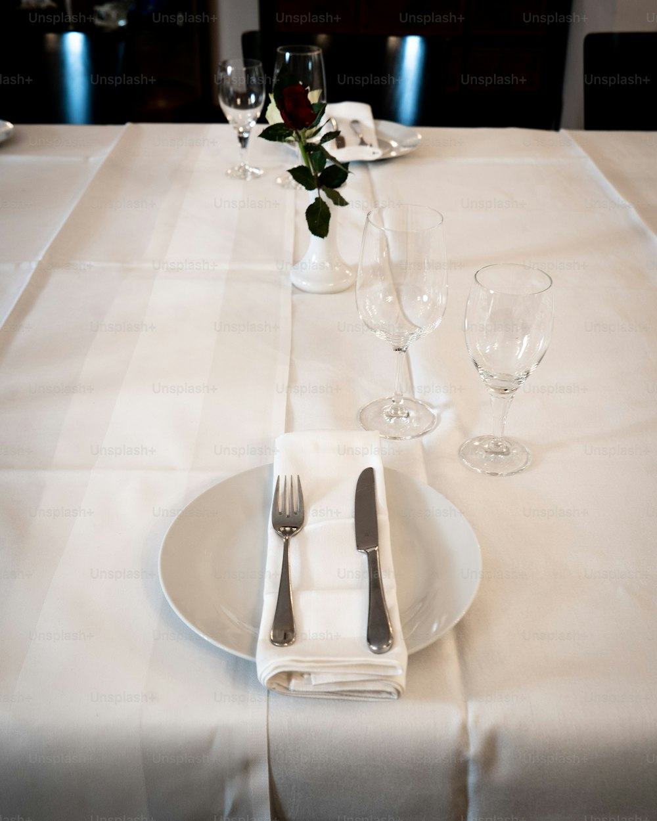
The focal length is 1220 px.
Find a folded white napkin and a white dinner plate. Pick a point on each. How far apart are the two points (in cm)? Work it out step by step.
Folded white napkin: pixel (330, 576), depth ≈ 98.4 cm
White dinner plate: pixel (240, 544), depth ≈ 104.6 cm
Difference across the image ≈ 7.9 cm
Depth difference = 104.6 - 98.4 = 6.2 cm
Straight-line distance = sqrt(difference across the image^2 + depth difference^2) = sqrt(7.9^2 + 6.2^2) = 10.0 cm
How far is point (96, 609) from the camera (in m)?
1.002
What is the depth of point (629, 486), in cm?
114.6
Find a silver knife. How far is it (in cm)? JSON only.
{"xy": [374, 567], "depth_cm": 98.0}
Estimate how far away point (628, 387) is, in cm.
131.1
